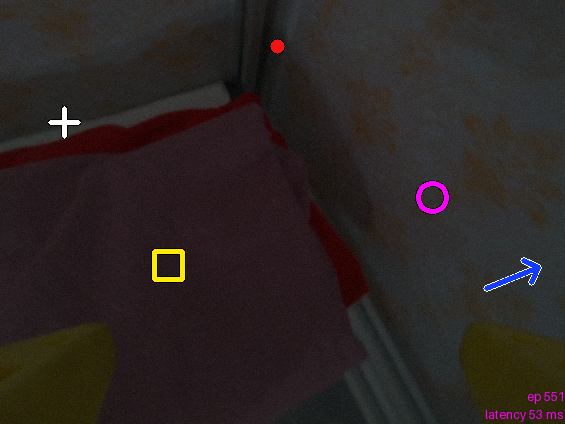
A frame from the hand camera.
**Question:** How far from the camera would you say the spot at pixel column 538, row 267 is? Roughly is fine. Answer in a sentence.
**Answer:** From the viewpoint of this photo, the spot at pixel column 538, row 267 is 6 inches away.

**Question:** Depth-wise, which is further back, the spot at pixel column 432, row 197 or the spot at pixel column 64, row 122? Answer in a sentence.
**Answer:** Between the spot at pixel column 432, row 197 and the spot at pixel column 64, row 122, the more distant from the lens is the spot at pixel column 64, row 122.

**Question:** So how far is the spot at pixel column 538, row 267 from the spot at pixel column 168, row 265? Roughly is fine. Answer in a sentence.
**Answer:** The distance of the spot at pixel column 538, row 267 from the spot at pixel column 168, row 265 is about 8 inches.

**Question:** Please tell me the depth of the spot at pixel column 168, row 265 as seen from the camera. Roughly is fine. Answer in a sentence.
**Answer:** From where the picture was taken, the spot at pixel column 168, row 265 is about 8 inches away.

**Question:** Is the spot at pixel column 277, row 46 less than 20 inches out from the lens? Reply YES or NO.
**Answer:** YES

